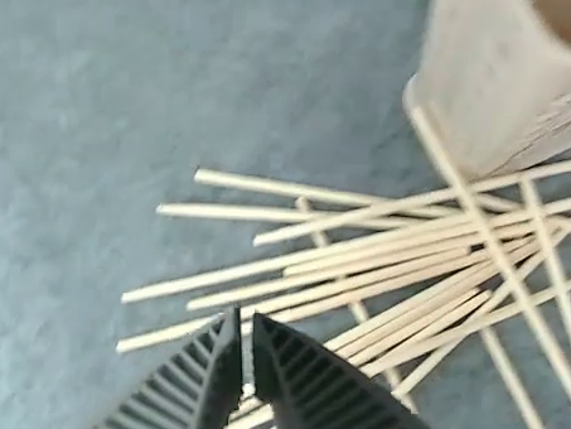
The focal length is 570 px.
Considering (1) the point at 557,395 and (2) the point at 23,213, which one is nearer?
(1) the point at 557,395

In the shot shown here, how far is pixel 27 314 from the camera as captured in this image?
12.56 inches

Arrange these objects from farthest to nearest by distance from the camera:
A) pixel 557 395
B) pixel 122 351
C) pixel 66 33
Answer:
pixel 66 33 → pixel 122 351 → pixel 557 395

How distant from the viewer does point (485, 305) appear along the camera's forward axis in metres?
0.289

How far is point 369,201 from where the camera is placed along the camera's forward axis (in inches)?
12.03

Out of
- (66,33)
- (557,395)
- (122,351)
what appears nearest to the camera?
(557,395)

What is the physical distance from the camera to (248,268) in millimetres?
306

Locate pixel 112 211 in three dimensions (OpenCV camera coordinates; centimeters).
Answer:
(-9.8, -0.2, 32.5)

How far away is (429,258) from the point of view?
293 mm

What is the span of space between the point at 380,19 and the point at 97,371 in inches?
9.91

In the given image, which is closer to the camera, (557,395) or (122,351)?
(557,395)

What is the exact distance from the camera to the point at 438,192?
0.976ft

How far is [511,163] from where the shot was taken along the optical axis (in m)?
0.280

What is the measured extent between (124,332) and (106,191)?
0.266 ft

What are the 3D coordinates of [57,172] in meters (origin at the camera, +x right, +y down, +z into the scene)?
(-0.132, -0.024, 0.333)

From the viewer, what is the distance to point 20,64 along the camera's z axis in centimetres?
34.9

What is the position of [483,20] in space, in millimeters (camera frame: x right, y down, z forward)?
(62, -61, 181)

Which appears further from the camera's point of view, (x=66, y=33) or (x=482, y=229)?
(x=66, y=33)

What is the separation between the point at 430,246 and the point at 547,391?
0.092 meters

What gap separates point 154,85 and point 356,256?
155 millimetres

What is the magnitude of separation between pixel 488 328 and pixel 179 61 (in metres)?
0.227

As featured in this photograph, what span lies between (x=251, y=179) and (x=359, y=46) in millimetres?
98

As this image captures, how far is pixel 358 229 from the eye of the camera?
12.08 inches
